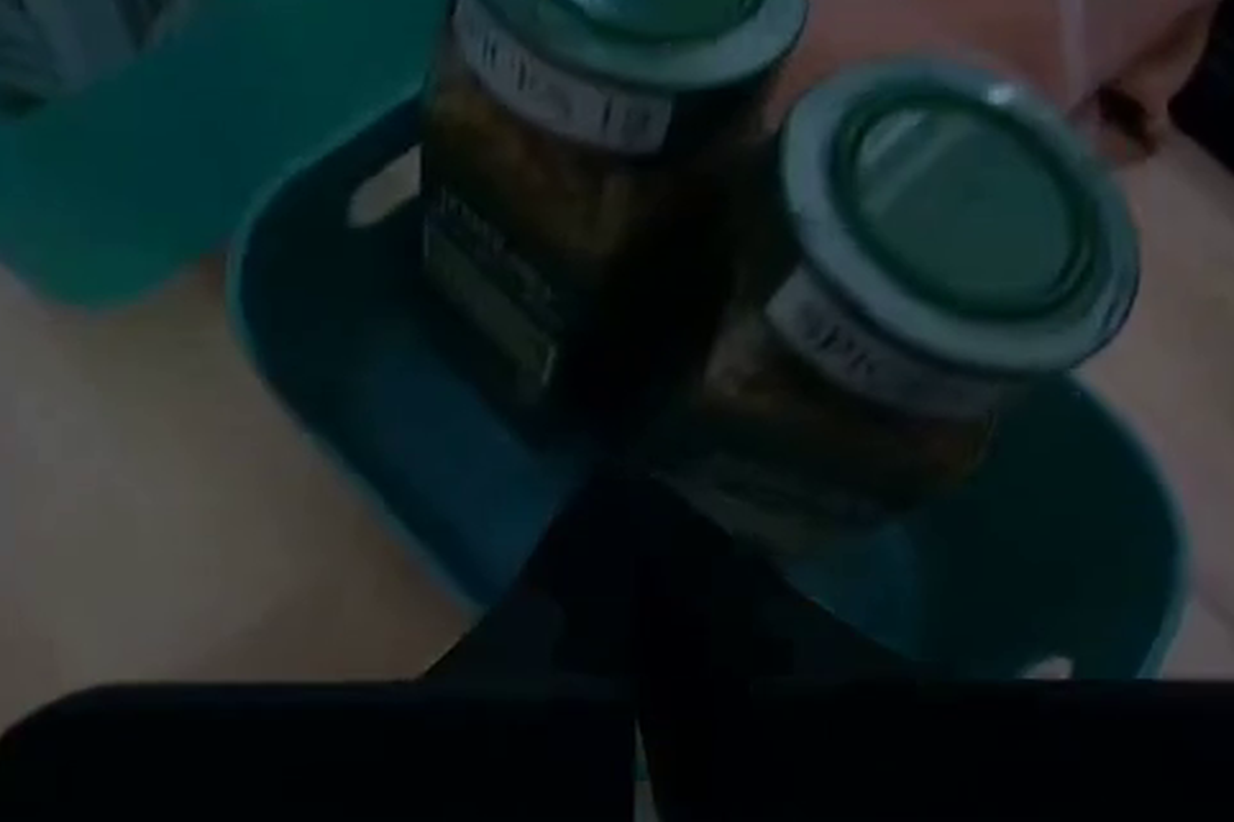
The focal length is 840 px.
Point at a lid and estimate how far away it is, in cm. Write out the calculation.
Pixel: (953, 198)
Edges: (809, 93), (1111, 334)
Apparent span = √((1111 - 809)² + (334 - 93)²) = 386 px
Real span ≈ 4.4 cm
Depth = focal length × real span / apparent span = 840 × 4.4 / 386 = 9.6 cm
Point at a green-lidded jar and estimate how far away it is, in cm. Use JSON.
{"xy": [631, 3], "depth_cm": 9.8}
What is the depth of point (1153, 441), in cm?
21.8
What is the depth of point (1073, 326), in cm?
9.2
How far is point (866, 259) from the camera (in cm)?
9.2
